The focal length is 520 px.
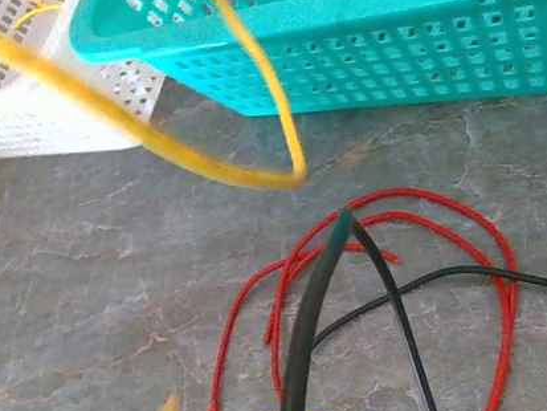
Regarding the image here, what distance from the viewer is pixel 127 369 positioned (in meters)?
0.292

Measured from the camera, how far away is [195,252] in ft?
1.007

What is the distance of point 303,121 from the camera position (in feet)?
1.018

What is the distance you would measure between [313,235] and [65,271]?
190 millimetres

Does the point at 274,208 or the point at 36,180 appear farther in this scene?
the point at 36,180

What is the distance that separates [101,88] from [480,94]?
215 mm

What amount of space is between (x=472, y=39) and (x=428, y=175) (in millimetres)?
72

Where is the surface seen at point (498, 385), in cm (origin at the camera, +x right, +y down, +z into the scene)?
(8.8, 7.0, 19.3)

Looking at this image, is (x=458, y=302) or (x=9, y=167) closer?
(x=458, y=302)

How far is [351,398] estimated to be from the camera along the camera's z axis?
0.732ft

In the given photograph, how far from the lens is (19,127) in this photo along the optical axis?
0.339m

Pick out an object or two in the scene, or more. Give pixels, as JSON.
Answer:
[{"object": "red cable", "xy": [509, 312]}]

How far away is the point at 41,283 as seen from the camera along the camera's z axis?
363 mm

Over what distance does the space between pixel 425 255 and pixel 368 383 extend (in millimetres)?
64

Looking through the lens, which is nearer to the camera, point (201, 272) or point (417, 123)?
point (417, 123)

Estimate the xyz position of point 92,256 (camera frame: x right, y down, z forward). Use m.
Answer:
(-0.121, 0.034, 0.350)

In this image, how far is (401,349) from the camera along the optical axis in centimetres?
22.2

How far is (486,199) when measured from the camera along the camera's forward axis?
235mm
